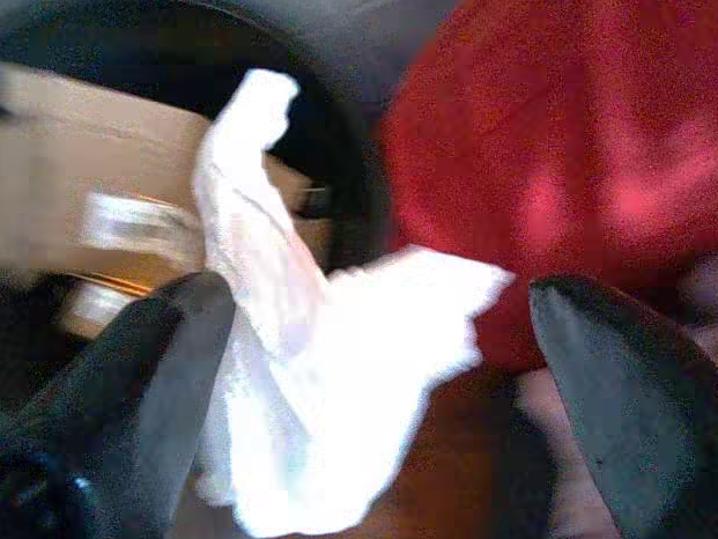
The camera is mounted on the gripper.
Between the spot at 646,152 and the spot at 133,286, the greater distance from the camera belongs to the spot at 133,286.
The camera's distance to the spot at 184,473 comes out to 8 cm.
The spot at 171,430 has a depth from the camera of 7 cm.
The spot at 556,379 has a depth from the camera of 10 cm.
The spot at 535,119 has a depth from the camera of 21 cm.
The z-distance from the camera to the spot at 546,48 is 18 cm.
